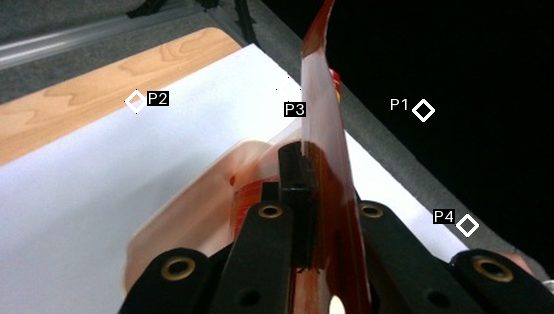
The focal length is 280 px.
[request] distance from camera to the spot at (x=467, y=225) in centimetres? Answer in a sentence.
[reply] The spot at (x=467, y=225) sits about 126.4 centimeters away.
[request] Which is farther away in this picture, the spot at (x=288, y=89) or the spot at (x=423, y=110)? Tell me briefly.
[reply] Farther: the spot at (x=423, y=110)
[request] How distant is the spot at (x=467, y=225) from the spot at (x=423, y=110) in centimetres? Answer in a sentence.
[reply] The distance is about 56.6 centimeters.
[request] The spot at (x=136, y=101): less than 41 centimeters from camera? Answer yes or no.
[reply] Yes.
